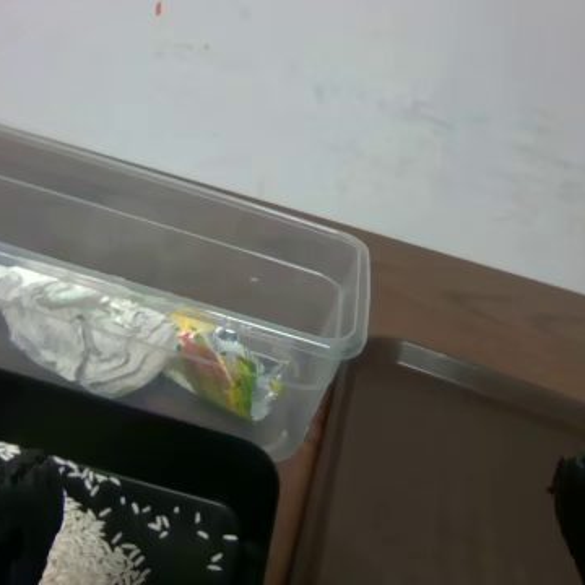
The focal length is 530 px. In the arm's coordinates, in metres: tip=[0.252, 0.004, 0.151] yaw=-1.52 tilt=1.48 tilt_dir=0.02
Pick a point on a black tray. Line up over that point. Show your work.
Black tray: pixel (190, 468)
Going straight down, the gripper lands: below the picture
Error right in the picture ≈ -0.017 m
Error up in the picture ≈ 0.115 m
Picture right, in the arm's axes = (cos(yaw), sin(yaw)) = (cos(-1.52), sin(-1.52)) = (0.051, -0.999)
Picture up, in the arm's axes = (-sin(yaw), cos(yaw)) = (0.999, 0.051)
Move = error right × picture right + error up × picture up = -0.017 × (0.051, -0.999) + 0.115 × (0.999, 0.051) = (0.114, 0.023) m
Goal = tip + move = (0.252, 0.004) + (0.114, 0.023) = (0.366, 0.027) m
Distance to move = √(0.114² + 0.023²) = 0.116 m
Lined up before the move (within 0.02 m)? 0.116 ≥ 0.02, so no
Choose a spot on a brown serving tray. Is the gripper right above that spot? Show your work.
Brown serving tray: pixel (450, 437)
Going straight down, the gripper lands: below the picture
Error right in the picture ≈ 0.151 m
Error up in the picture ≈ 0.194 m
Picture right, in the arm's axes = (cos(yaw), sin(yaw)) = (cos(-1.52), sin(-1.52)) = (0.051, -0.999)
Picture up, in the arm's axes = (-sin(yaw), cos(yaw)) = (0.999, 0.051)
Move = error right × picture right + error up × picture up = 0.151 × (0.051, -0.999) + 0.194 × (0.999, 0.051) = (0.202, -0.141) m
Goal = tip + move = (0.252, 0.004) + (0.202, -0.141) = (0.454, -0.137) m
Distance to move = √(0.202² + (-0.141)²) = 0.246 m
Lined up (within 0.02 m)? 0.246 ≥ 0.02, so no
